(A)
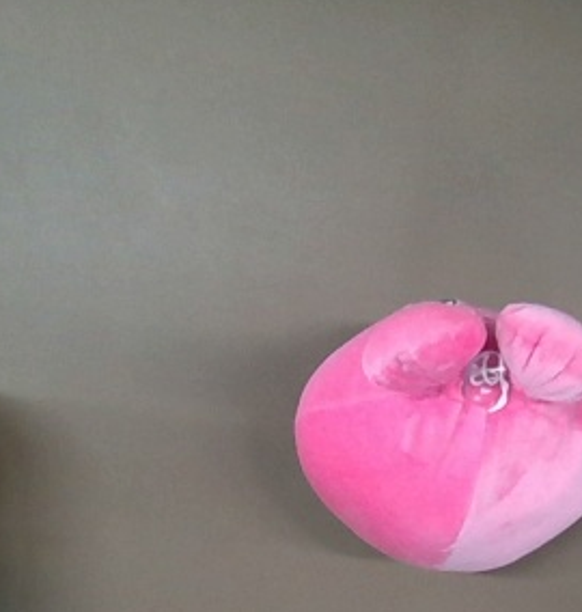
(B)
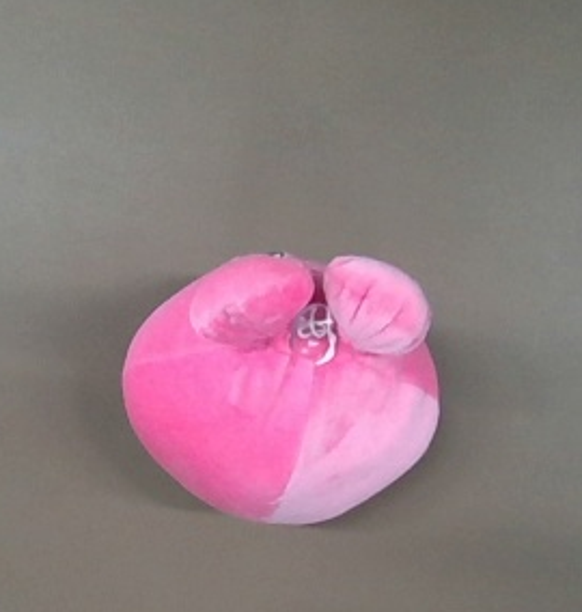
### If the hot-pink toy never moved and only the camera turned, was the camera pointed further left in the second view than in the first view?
no

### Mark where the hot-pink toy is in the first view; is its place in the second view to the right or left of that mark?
left

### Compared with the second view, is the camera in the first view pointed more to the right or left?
left

